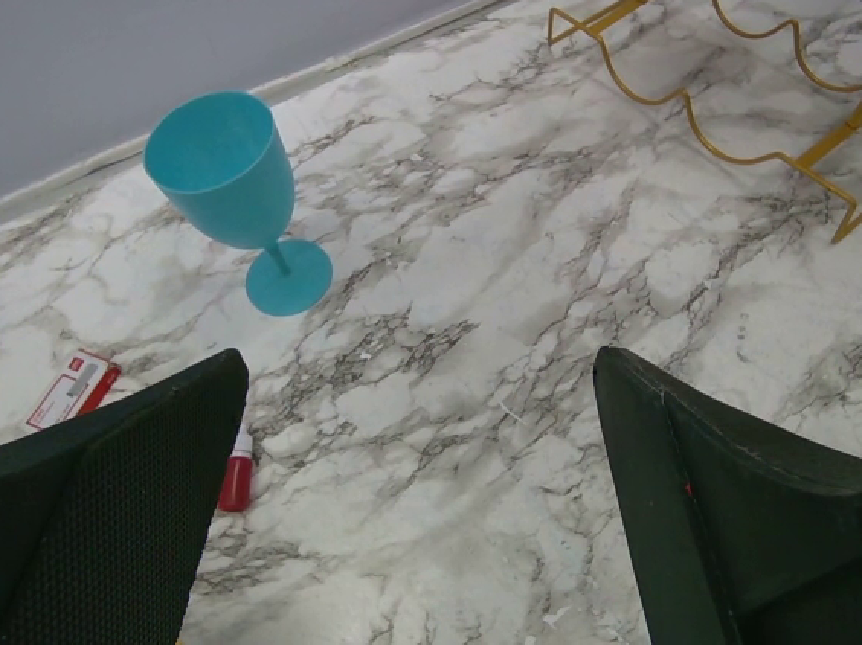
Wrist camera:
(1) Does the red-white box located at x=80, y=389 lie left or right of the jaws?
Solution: left
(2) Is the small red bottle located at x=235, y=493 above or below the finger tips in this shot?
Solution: Below
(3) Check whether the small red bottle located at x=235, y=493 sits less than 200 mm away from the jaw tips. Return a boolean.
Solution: False
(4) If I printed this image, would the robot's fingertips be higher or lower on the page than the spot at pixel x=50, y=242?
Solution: Lower
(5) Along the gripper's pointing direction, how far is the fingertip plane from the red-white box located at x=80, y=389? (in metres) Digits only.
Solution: 0.151
